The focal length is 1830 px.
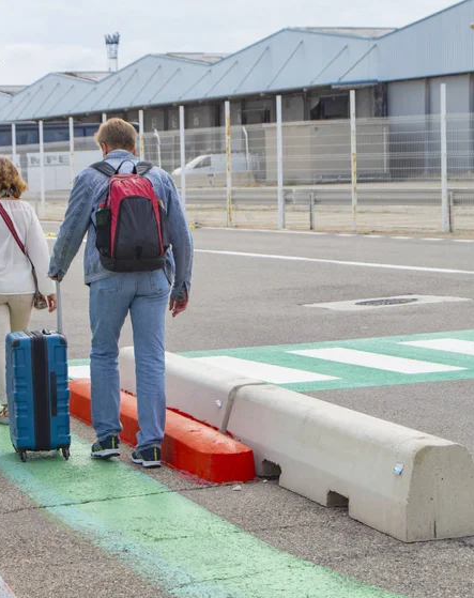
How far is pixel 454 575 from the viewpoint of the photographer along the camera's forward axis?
6.92 m

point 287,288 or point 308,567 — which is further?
point 287,288

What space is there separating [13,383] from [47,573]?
2.86m

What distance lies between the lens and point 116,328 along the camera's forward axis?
379 inches

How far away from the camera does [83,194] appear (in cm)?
947

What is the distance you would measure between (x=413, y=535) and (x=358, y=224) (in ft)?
113

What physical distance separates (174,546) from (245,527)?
20.0 inches

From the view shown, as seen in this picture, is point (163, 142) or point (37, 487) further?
point (163, 142)

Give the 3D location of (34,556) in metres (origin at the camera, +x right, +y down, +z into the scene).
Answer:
(-0.81, 1.04, 7.35)

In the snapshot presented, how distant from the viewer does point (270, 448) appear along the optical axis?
9130 millimetres

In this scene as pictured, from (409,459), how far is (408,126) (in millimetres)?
29376

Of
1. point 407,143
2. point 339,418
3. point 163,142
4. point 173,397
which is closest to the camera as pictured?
point 339,418

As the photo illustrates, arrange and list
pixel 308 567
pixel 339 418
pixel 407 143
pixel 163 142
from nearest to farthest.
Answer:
pixel 308 567, pixel 339 418, pixel 407 143, pixel 163 142

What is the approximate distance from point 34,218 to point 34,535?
12.6ft

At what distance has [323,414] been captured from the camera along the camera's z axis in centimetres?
864

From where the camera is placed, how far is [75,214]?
31.3 ft

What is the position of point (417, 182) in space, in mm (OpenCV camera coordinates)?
(3618, -2334, 36538)

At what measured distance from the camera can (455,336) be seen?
16.5m

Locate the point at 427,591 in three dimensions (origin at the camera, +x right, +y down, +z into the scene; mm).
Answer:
(695, 1066, 6663)

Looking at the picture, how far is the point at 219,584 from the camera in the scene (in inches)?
268

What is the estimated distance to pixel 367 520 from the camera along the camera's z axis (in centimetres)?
790

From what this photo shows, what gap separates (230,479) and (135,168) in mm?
1713

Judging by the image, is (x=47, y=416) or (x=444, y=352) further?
(x=444, y=352)
